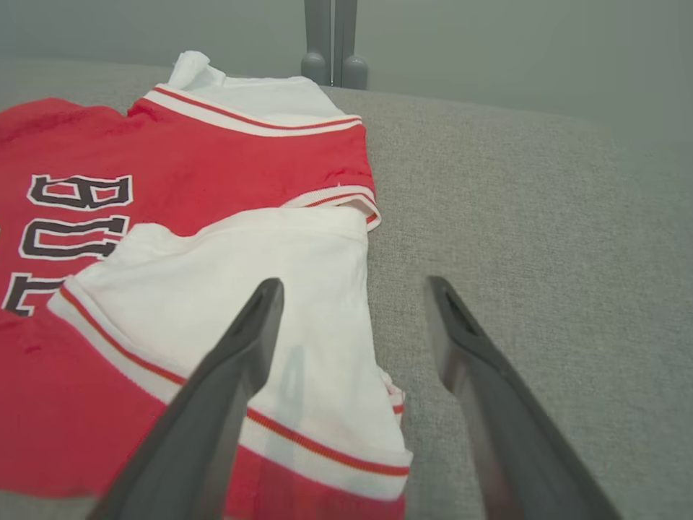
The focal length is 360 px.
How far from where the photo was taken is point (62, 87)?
28.4 cm

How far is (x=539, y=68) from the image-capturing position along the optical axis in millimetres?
526

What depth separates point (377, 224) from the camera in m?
0.214

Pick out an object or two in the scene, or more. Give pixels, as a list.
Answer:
- white sleeve [247,287]

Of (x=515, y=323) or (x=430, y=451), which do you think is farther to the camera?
(x=515, y=323)

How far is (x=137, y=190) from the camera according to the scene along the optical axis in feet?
0.669

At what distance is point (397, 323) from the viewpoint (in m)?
0.184

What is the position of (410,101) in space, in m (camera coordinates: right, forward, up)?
(0.056, 0.310, 0.139)

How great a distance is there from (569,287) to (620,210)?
8.7cm

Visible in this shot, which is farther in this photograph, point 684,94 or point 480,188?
point 684,94

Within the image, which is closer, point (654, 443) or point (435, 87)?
point (654, 443)

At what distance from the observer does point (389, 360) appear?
174 millimetres

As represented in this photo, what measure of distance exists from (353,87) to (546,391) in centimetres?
55.7

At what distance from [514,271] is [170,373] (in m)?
0.183

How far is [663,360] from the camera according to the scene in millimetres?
185

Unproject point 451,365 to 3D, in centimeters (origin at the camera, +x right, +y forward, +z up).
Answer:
(2.5, 8.5, -2.5)

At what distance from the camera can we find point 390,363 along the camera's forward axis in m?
0.173
